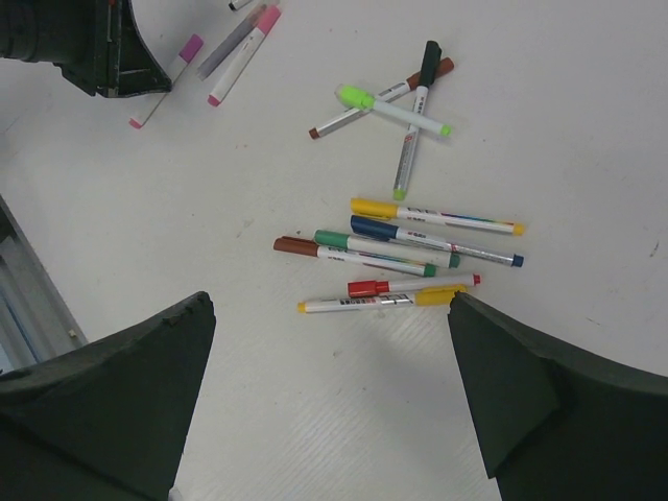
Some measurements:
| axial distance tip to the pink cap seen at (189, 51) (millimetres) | 374 |
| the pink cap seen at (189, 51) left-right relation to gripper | left |
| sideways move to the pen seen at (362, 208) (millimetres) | 24 to the right |
